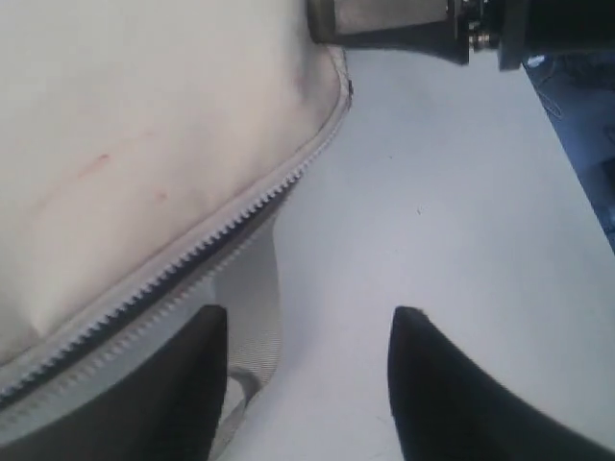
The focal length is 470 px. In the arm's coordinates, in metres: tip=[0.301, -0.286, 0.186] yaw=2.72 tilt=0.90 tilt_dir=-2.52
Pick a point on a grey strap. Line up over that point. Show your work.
Grey strap: at (251, 327)
Going straight down, the gripper lands at: (131, 370)
Offset right in the image: about 0.069 m
Offset up in the image: about 0.028 m
Image right, in the arm's axes = (cos(yaw), sin(yaw)) = (cos(2.72), sin(2.72)) = (-0.912, 0.409)
Image up, in the arm's axes = (-sin(yaw), cos(yaw)) = (-0.409, -0.912)
Move = offset right * image right + offset up * image up = 0.069 * (-0.912, 0.409) + 0.028 * (-0.409, -0.912) = (-0.074, 0.003) m
Target = tip + move = (0.301, -0.286) + (-0.074, 0.003) = (0.227, -0.283) m
Distance to move = sqrt((-0.074)^2 + 0.003^2) = 0.074 m
Lined up before the move (within 0.02 m)? 0.074 >= 0.02, so no
